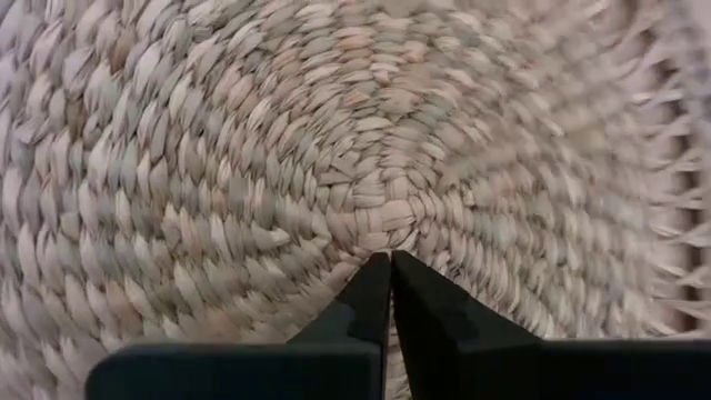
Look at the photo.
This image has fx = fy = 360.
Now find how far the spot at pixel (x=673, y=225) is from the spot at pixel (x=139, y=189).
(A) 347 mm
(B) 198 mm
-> (B)
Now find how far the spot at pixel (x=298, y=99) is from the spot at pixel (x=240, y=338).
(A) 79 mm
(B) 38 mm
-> (A)
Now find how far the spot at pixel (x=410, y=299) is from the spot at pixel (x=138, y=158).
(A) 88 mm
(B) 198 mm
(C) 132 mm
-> (A)
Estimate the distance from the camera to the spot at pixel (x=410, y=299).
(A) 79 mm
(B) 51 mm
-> (A)
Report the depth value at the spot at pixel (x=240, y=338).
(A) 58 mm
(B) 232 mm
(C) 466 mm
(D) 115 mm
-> (D)
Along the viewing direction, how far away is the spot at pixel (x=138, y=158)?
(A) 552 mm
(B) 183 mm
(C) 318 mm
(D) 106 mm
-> (D)
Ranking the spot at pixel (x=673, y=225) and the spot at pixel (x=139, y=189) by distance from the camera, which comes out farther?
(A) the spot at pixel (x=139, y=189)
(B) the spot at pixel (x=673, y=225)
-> (B)
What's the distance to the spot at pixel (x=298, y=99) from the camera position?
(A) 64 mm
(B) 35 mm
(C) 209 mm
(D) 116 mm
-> (D)
